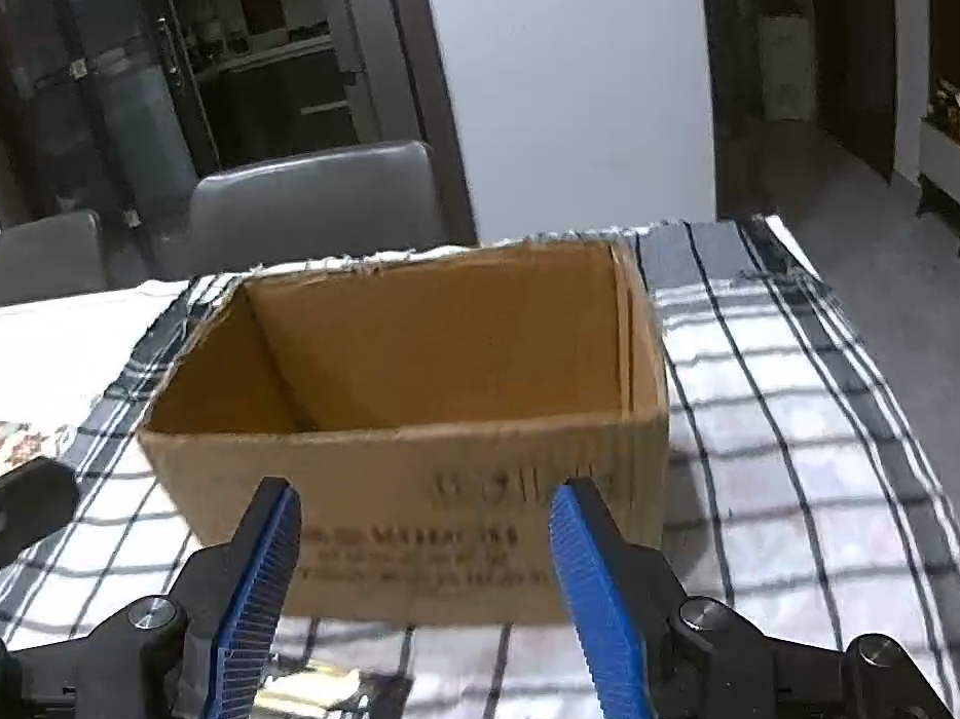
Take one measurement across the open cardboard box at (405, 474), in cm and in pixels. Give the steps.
Real size: about 20.8 cm
Edges: (397, 255), (412, 627)
Size in the image = sqrt((412 - 397)^2 + (627 - 255)^2) = 372 px
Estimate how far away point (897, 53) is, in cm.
187.7
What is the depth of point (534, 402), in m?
0.399
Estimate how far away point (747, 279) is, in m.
0.537
